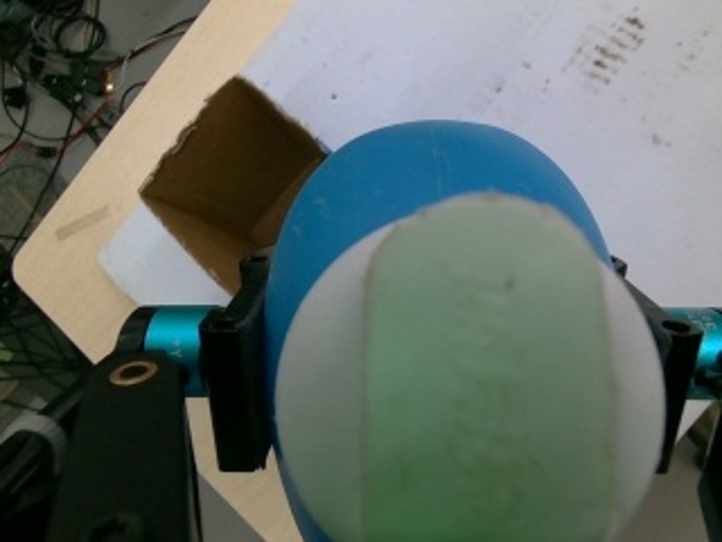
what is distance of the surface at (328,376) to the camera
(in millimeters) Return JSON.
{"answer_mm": 64}
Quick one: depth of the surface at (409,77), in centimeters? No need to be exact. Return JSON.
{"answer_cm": 44}
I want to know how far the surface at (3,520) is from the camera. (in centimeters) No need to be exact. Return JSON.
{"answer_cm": 6}
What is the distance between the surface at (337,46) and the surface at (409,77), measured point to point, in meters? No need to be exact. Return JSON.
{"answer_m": 0.08}
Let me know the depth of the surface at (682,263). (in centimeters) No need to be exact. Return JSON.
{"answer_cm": 38}
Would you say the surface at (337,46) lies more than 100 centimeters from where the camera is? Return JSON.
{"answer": false}
